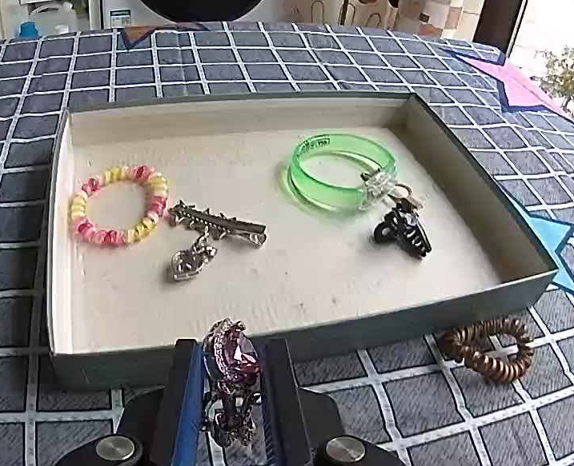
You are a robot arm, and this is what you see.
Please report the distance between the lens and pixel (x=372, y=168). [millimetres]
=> 375 millimetres
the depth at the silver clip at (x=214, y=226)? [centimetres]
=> 29.8 centimetres
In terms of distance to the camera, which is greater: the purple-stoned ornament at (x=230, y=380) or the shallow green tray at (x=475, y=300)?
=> the shallow green tray
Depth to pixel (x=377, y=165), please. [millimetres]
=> 380 millimetres
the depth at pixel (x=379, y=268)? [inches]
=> 11.8 inches
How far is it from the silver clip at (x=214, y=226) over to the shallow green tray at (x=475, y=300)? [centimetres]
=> 15.9 centimetres
